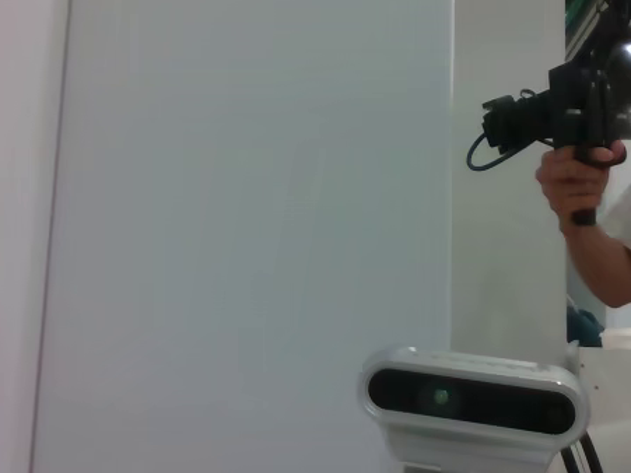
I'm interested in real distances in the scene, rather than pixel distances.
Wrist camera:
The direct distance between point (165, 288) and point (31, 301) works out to 0.12 metres.
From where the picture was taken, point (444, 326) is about 0.81 metres away.
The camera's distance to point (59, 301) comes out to 0.84 metres.
